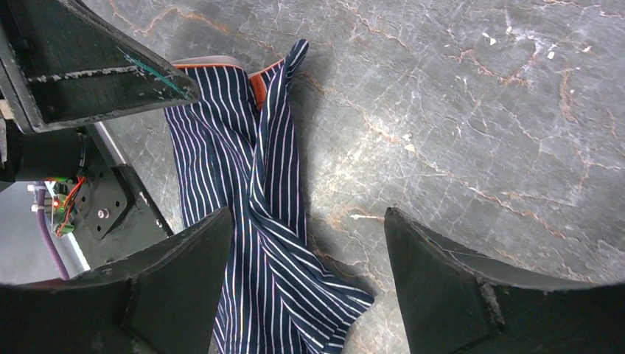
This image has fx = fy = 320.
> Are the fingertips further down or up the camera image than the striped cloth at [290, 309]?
up
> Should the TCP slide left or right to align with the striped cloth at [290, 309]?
left
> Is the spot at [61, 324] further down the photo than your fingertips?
yes
